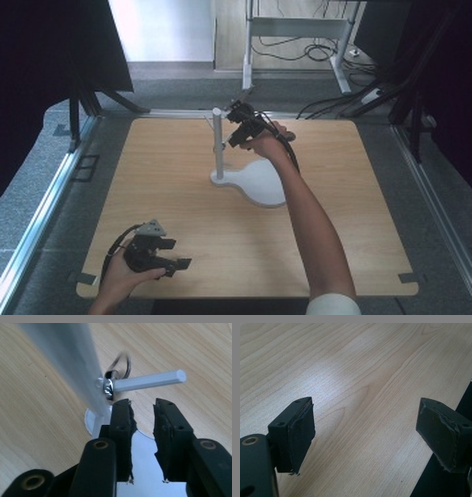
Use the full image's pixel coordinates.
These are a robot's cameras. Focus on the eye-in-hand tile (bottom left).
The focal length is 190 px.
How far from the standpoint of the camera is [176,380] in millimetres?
96

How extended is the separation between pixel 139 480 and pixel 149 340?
0.648ft

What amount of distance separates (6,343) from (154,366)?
0.229 metres

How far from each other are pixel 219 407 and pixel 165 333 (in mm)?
135

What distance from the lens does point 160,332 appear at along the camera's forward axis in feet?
0.926

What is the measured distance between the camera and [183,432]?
73mm

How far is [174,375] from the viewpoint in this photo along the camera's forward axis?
9.6 cm

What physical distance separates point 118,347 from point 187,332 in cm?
10.8

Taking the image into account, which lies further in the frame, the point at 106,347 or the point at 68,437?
the point at 106,347

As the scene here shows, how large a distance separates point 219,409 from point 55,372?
0.239 metres

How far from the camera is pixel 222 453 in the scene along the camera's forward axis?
0.207 feet

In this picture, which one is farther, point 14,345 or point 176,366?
point 14,345

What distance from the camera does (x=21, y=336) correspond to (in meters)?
0.295

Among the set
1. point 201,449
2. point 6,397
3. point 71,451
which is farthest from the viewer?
point 6,397

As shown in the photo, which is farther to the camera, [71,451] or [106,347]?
[106,347]

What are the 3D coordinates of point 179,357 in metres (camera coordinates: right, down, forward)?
(0.094, -0.078, 0.273)

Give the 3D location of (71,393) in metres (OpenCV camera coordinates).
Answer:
(-0.062, -0.023, 0.271)

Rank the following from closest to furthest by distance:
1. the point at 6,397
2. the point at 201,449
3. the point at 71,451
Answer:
the point at 201,449 < the point at 71,451 < the point at 6,397

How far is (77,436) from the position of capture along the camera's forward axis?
25.9 centimetres

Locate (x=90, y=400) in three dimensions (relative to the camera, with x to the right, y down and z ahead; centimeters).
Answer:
(-1.5, -0.6, 11.4)

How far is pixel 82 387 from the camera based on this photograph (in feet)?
0.343

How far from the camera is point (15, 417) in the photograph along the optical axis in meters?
0.269

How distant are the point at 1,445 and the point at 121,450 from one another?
24.5 cm
